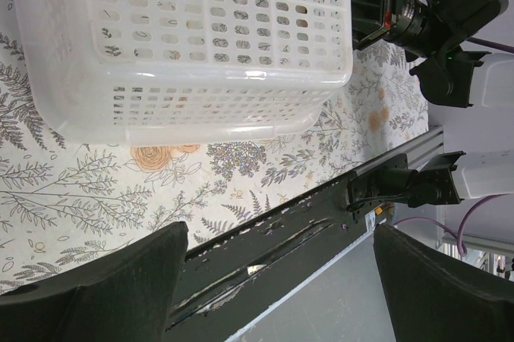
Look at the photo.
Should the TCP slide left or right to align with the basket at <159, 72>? left
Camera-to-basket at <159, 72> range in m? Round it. 0.20
